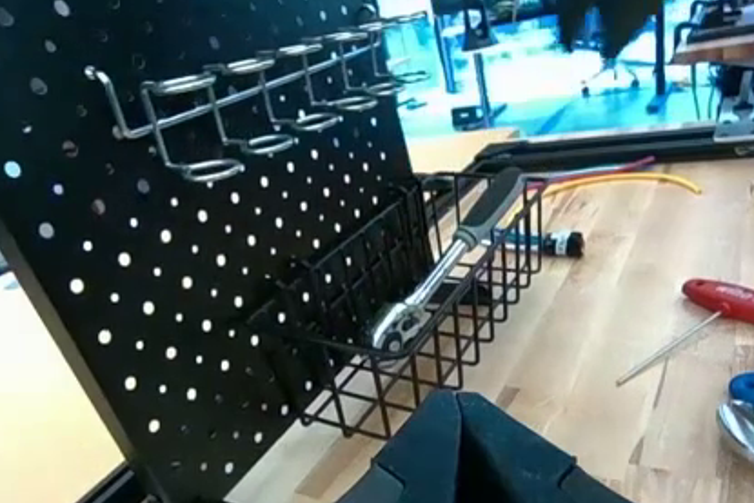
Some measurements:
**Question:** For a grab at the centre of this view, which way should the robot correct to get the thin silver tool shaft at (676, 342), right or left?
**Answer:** right

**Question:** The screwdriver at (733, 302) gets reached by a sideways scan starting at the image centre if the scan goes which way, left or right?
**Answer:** right

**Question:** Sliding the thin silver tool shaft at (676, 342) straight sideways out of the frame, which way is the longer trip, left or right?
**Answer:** left

